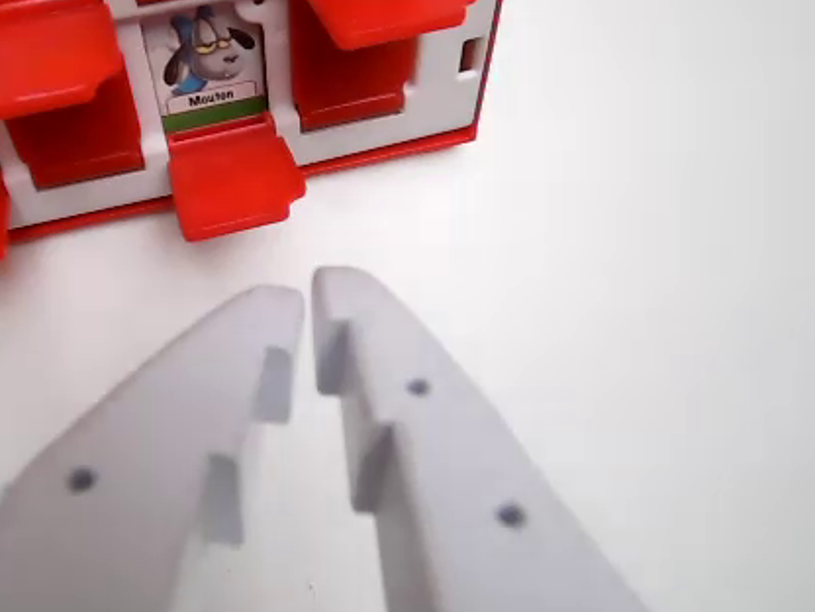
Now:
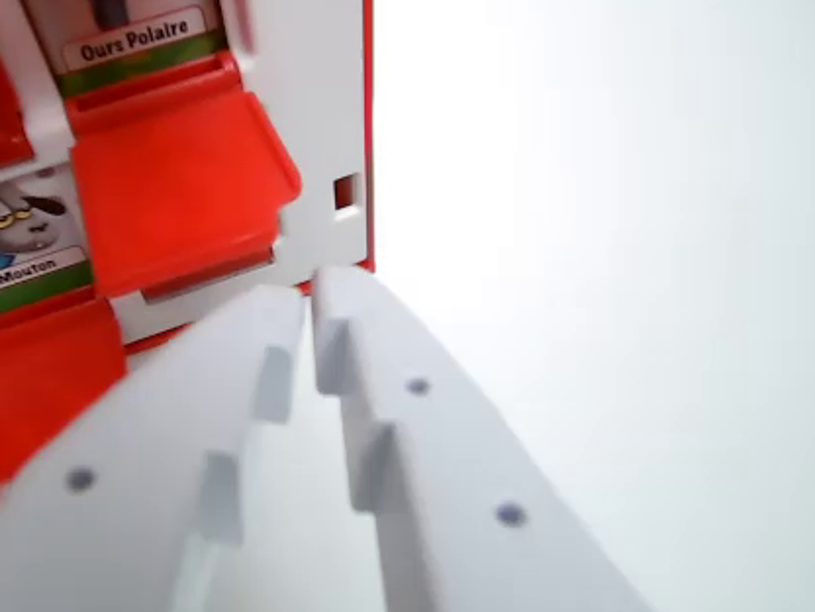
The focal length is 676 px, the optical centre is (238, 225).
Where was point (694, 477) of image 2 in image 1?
[722, 335]
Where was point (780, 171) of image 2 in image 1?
[807, 96]
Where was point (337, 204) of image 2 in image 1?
[461, 67]
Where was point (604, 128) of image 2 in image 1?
[666, 46]
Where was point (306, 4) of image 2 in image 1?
out of view
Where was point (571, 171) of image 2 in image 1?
[637, 78]
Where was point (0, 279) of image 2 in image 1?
[191, 101]
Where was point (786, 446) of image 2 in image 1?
[800, 318]
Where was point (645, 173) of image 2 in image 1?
[697, 86]
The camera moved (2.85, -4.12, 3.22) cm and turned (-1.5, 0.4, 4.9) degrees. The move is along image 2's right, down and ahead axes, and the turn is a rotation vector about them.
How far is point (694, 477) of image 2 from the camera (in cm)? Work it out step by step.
In image 1: (722, 335)
Lens distortion: small
With the camera's turn undone = (722, 335) rotated by (1.5, -0.4, -4.9) degrees = (720, 275)
Parallax in y = 275 − 477 = -202 px
Pixels from centre = 275 − 225 = 50 px
Depth = (focal length × move down − pixels from centre × move ahead) ÷ parallax = (676 × (-4.12) − 50 × 3.22) ÷ (-202) = (-2785.12 − 161) ÷ (-202) = -2946.12 ÷ (-202) = 14.6 cm
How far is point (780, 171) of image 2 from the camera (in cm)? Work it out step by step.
In image 1: (807, 96)
Lens distortion: small
With the camera's turn undone = (807, 96) rotated by (1.5, -0.4, -4.9) degrees = (789, 30)
Parallax in y = 30 − 171 = -141 px
Pixels from centre = 30 − 225 = -195 px
Depth = (focal length × move down − pixels from centre × move ahead) ÷ parallax = (676 × (-4.12) − (-195) × 3.22) ÷ (-141) = (-2785.12 − (-627.9)) ÷ (-141) = -2157.22 ÷ (-141) = 15.3 cm
